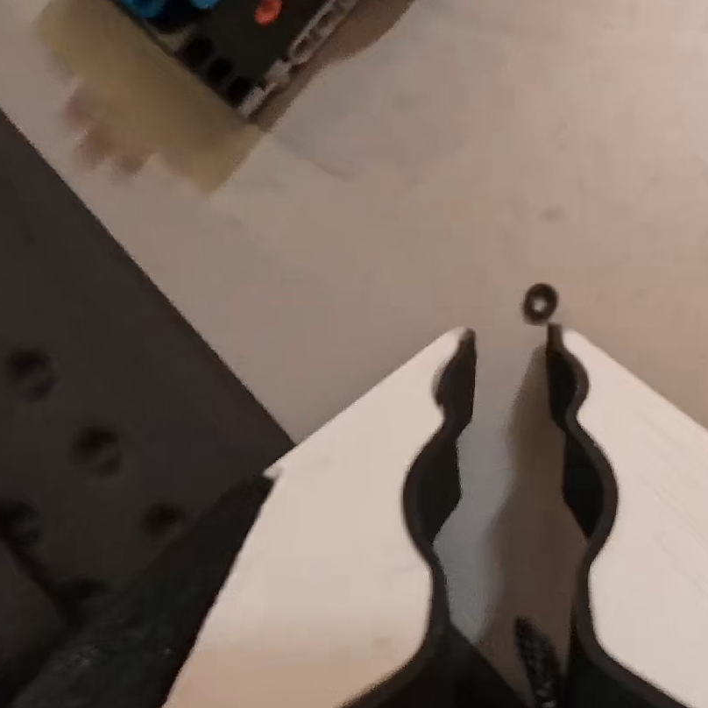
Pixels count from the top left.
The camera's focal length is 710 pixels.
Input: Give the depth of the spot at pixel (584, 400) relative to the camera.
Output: The spot at pixel (584, 400) sits about 10 cm away.
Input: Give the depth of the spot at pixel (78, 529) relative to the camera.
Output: The spot at pixel (78, 529) sits about 16 cm away.
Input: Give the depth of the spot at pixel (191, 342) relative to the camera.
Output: The spot at pixel (191, 342) sits about 17 cm away.
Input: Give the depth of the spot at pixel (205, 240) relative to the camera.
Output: The spot at pixel (205, 240) sits about 18 cm away.
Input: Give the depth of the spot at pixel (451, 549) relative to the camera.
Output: The spot at pixel (451, 549) sits about 16 cm away.
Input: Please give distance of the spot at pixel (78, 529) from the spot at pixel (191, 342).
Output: The distance is about 5 cm.
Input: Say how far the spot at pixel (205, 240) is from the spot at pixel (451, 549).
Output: Straight line: 9 cm.
